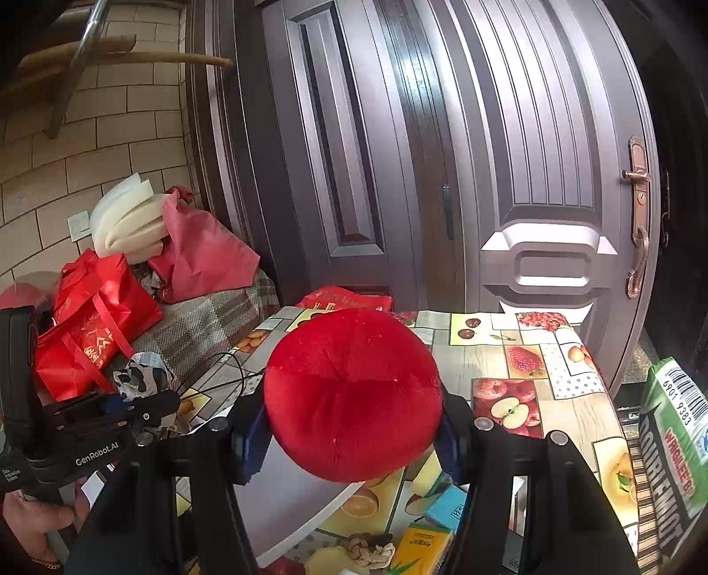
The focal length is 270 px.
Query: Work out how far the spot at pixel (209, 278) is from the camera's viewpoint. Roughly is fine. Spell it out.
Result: Sixty-nine centimetres.
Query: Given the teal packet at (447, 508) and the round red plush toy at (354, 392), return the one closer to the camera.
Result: The round red plush toy.
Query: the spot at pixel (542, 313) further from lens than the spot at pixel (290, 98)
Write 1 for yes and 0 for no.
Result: 0
